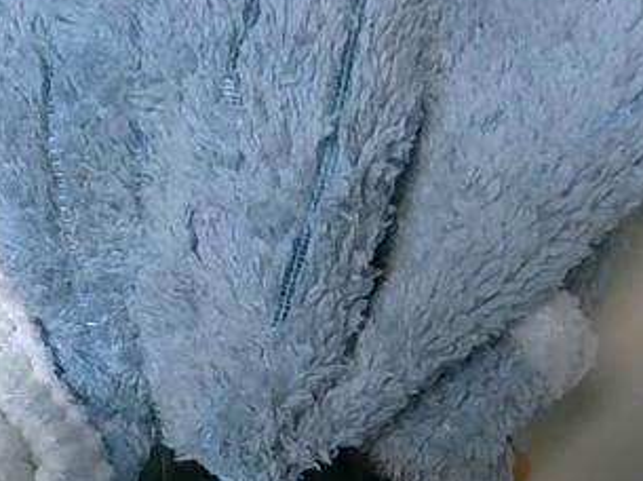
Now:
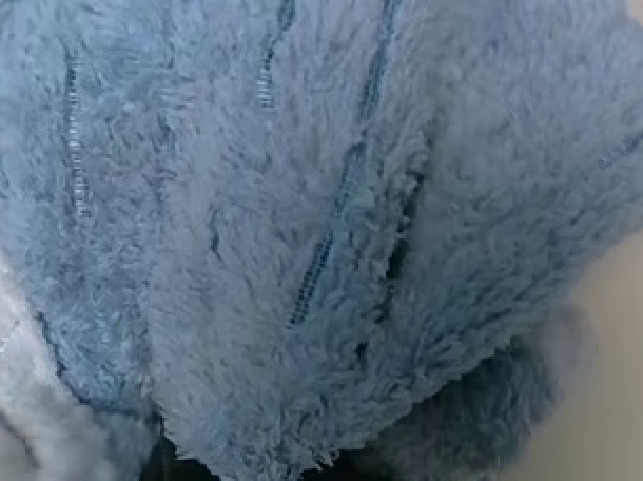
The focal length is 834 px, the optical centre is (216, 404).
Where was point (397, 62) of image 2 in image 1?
moved
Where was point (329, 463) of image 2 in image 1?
moved
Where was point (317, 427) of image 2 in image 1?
moved
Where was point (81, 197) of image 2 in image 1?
moved
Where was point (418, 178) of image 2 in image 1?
moved
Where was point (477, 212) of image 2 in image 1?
moved
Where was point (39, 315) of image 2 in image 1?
moved
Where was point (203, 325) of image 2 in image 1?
moved
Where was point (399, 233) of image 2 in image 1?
moved
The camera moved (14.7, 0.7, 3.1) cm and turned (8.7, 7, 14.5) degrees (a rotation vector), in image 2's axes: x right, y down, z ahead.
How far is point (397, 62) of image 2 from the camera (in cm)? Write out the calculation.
In image 1: it moved, so can't triangulate
Estimated depth: about 11.2 cm
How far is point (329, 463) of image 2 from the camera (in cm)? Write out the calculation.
In image 1: it moved, so can't triangulate
Estimated depth: about 11.1 cm
